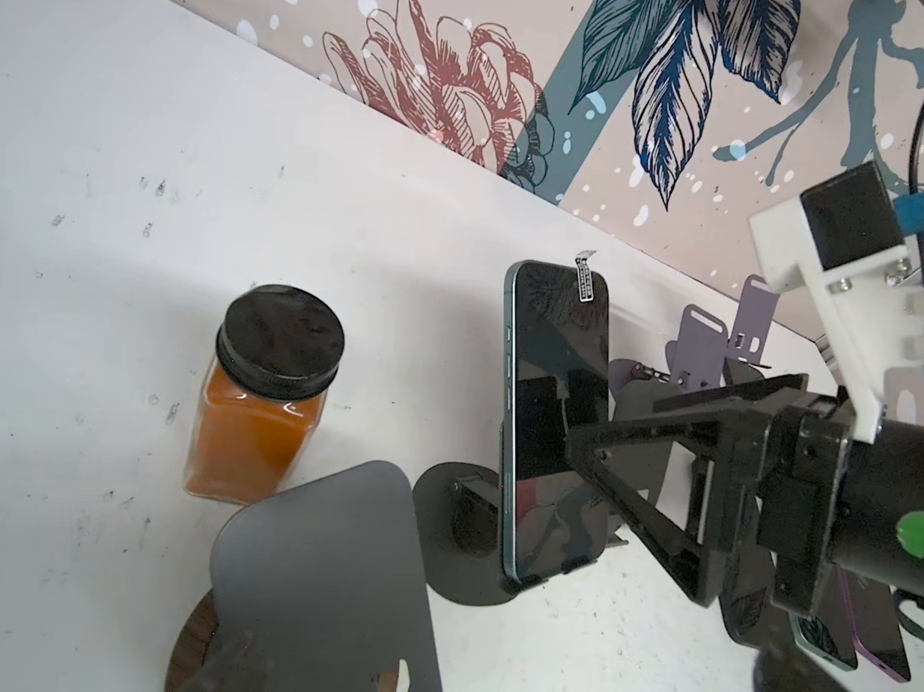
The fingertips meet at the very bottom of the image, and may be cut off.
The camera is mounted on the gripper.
Q: what's the forward distance to the orange jar at 258,428 from the fingertips along the gripper's pointing direction
A) 170 mm B) 104 mm
A: B
Q: Looking at the gripper, is the orange jar at 258,428 off to its left or its right?
A) left B) right
A: A
